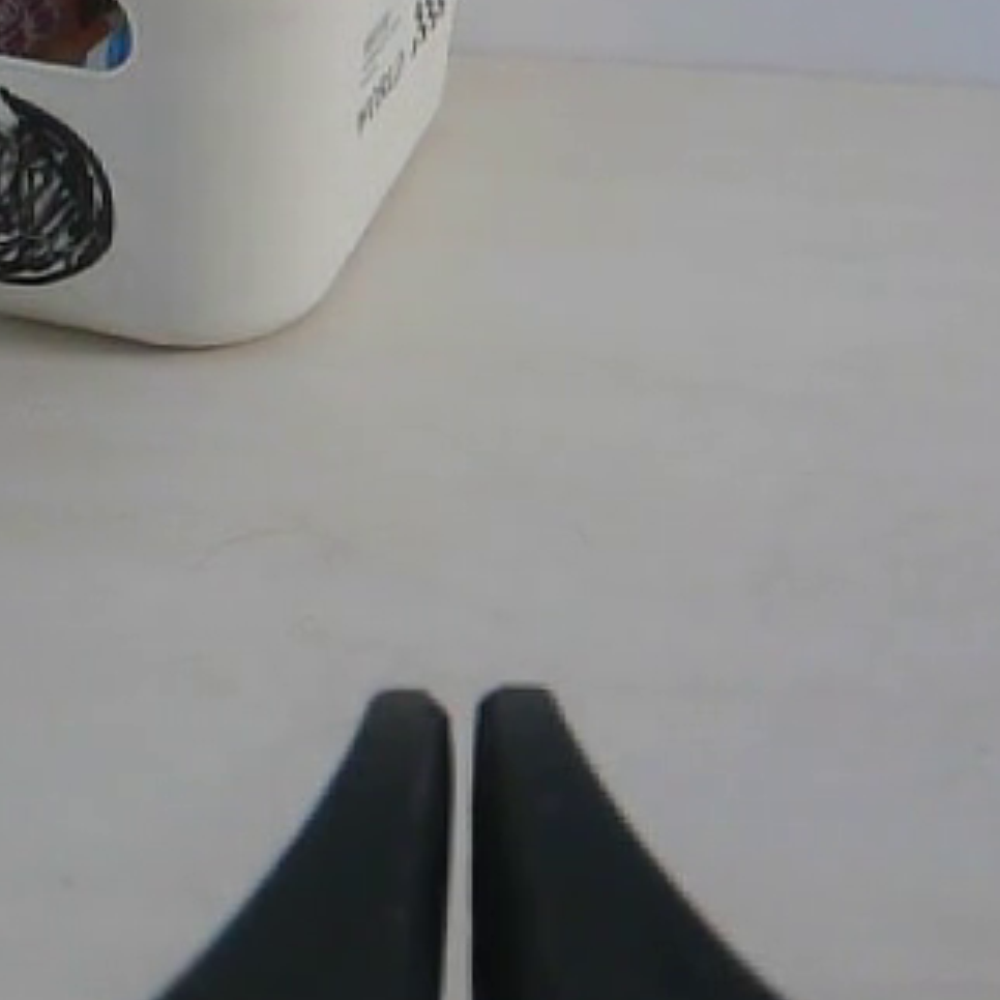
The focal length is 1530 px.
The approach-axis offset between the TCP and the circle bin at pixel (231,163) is 315 millimetres.
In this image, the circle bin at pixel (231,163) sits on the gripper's left.
